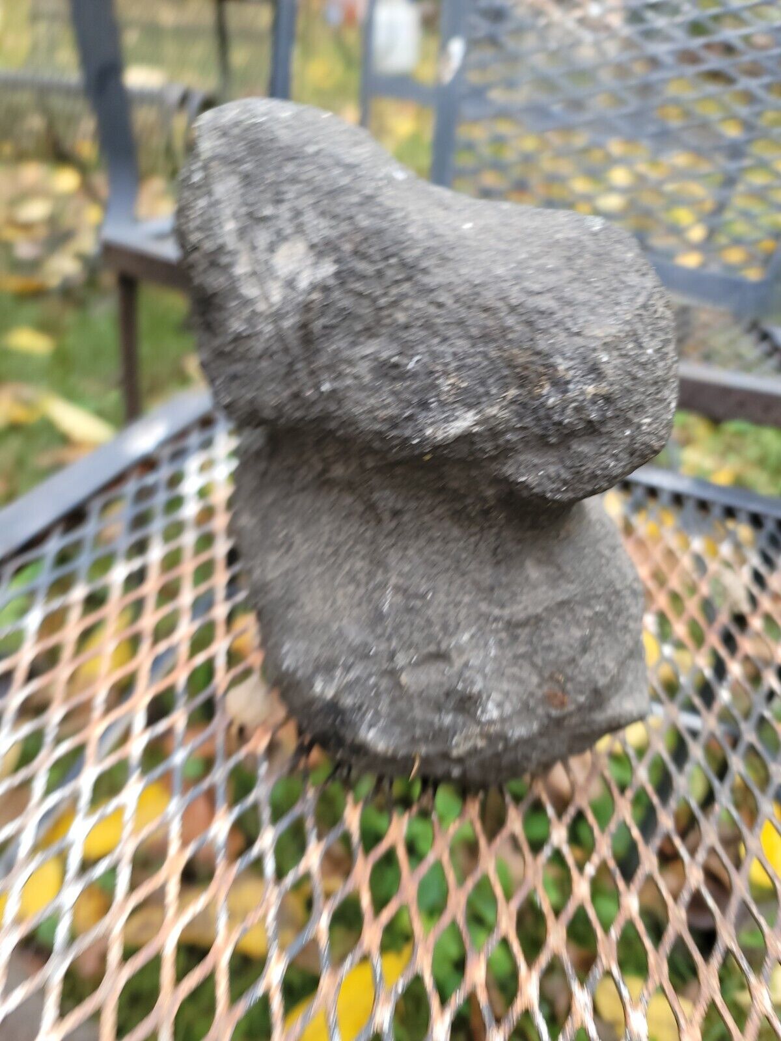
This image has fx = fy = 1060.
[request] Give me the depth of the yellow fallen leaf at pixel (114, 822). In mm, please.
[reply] That's 697 mm.
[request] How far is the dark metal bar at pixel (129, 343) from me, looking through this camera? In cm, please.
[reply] About 87 cm.
